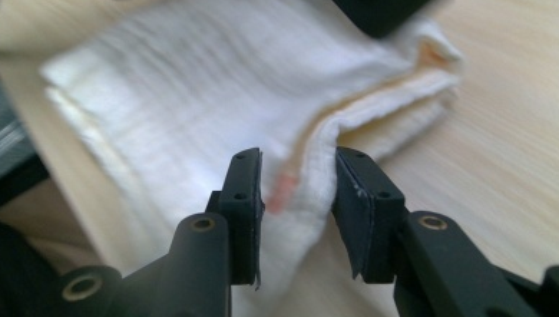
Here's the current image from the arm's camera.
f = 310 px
Q: Is the surface at [6, 15] nearer the camera than the folded white ribbed cloth near [204, 91] is? Return a boolean.
A: False
Q: What's the camera depth reading for the surface at [204, 162]? Report lengths in m.
A: Around 0.125 m.
Q: Let me know the depth of the surface at [409, 283]. Report lengths in m.
A: 0.065 m or so.
Q: What's the camera depth reading for the surface at [225, 210]? Report lengths in m.
A: It's roughly 0.072 m from the lens.
Q: Give me the range from the camera to the surface at [486, 177]. Report lengths in m.
A: Looks like 0.119 m.
Q: What's the z-distance of the surface at [225, 297] from the camera? Report lengths in m.
A: I'd say 0.050 m.
